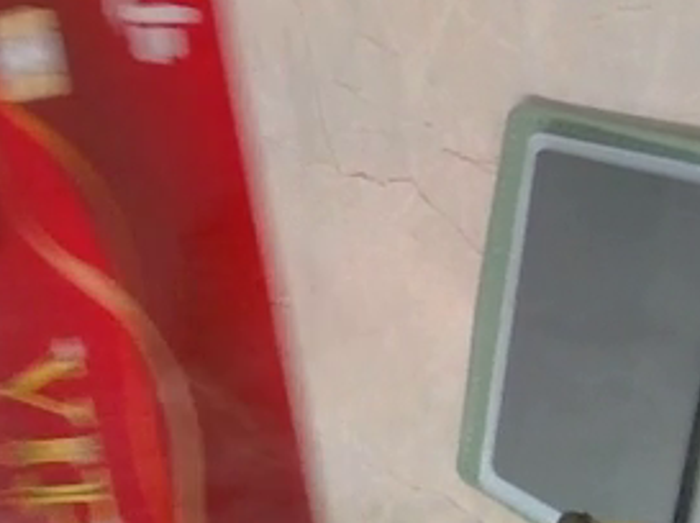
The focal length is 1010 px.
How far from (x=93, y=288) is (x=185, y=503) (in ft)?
0.098

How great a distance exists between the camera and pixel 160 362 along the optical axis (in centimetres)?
12.6

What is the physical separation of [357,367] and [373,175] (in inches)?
2.44

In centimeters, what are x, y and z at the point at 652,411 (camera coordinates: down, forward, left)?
(3.2, 23.2, -6.5)

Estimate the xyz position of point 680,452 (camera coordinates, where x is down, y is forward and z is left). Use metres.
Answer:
(0.040, 0.228, -0.069)

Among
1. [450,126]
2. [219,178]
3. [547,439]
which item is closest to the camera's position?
[219,178]

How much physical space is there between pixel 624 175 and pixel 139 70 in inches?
5.61

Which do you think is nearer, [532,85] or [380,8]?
[532,85]

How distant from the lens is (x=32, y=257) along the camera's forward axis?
0.127m

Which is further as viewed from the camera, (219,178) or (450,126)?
(450,126)

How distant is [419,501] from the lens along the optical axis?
30.9 centimetres

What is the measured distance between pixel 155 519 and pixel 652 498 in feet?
0.457

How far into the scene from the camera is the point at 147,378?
12.7 cm

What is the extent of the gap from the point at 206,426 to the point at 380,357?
0.191m

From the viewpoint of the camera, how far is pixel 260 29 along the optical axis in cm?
34.7

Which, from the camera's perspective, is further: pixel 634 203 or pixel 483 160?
pixel 483 160

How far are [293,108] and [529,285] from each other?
116 mm

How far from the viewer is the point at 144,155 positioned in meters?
0.120

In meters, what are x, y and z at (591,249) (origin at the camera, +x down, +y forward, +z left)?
(-0.003, 0.241, -0.054)

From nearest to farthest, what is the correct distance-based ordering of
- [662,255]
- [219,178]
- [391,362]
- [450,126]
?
[219,178] → [662,255] → [450,126] → [391,362]

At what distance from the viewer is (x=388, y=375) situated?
31.4 centimetres

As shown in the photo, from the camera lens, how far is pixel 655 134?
23.1 cm

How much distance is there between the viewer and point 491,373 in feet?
0.903
